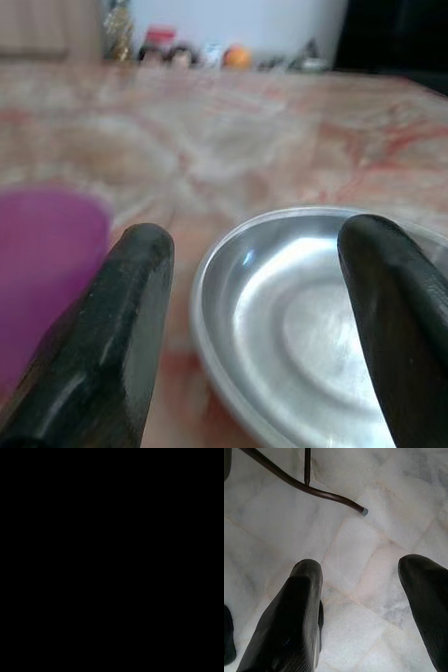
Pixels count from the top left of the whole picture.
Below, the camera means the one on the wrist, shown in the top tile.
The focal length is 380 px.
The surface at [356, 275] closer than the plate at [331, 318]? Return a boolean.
True
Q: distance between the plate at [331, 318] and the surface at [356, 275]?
approx 0.153 m
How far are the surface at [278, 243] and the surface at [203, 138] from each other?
Looks like 0.255 m.
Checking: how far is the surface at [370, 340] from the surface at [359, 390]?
About 0.133 m, straight-line.
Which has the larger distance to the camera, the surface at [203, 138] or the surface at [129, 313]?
The surface at [203, 138] is further away.
